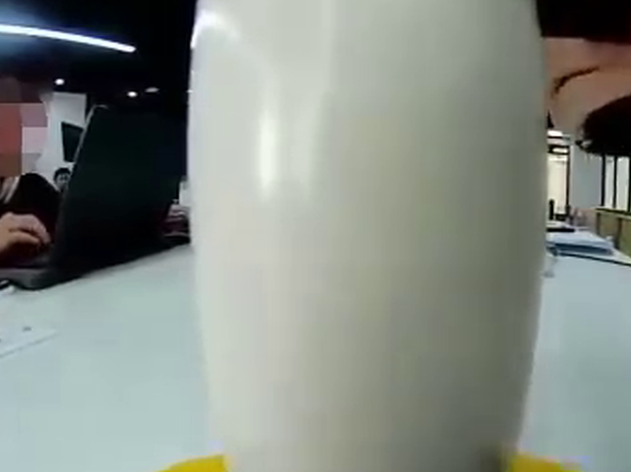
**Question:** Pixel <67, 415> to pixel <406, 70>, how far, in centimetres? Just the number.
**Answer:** 20.1

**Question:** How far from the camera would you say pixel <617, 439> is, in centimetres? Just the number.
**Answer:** 10.5

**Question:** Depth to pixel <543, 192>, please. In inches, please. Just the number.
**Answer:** 2.2

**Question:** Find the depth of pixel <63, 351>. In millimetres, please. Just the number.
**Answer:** 227

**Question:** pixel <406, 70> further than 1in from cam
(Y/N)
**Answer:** Y

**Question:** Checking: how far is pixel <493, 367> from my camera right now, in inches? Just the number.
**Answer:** 2.1

